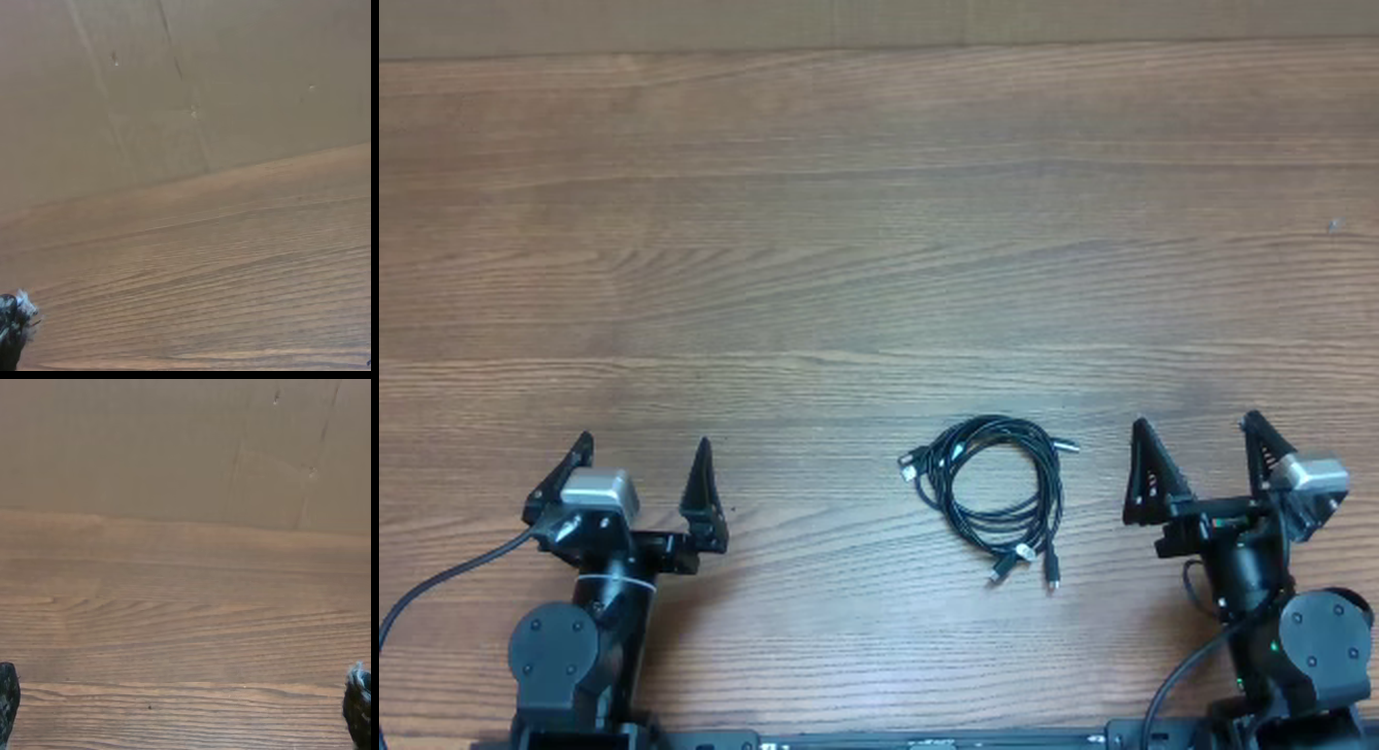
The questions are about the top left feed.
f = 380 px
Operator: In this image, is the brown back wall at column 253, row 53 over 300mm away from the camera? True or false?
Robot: true
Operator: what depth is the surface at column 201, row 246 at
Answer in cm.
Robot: The camera is separated from the surface at column 201, row 246 by 46.1cm.
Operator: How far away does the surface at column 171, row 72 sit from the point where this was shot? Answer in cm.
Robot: Seen from the camera, the surface at column 171, row 72 lies at a depth of 58.9cm.
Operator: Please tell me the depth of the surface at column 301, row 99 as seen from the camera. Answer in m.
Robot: In this image, the depth of the surface at column 301, row 99 is roughly 0.559m.
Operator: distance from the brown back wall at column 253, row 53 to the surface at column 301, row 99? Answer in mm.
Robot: Straight-line distance, the brown back wall at column 253, row 53 to the surface at column 301, row 99: 102mm.
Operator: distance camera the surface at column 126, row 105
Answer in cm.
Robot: Relative to the camera, the surface at column 126, row 105 sits at a depth of 63.1cm.
